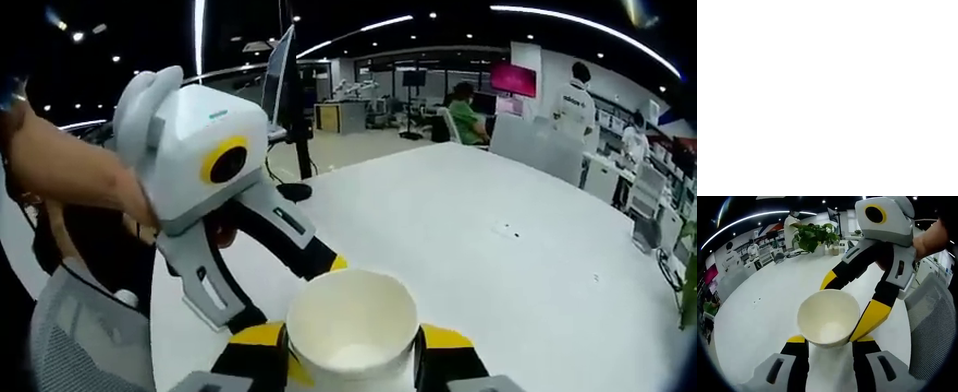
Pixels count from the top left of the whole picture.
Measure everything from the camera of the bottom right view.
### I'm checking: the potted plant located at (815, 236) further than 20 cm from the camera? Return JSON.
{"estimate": true}

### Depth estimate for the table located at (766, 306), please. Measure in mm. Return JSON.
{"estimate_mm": 275}

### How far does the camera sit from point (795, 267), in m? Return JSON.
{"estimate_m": 0.542}

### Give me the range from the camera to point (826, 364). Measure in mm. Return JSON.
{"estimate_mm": 137}

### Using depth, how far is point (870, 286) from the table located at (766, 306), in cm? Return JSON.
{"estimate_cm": 42.5}

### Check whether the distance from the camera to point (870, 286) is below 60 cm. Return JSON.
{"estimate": true}

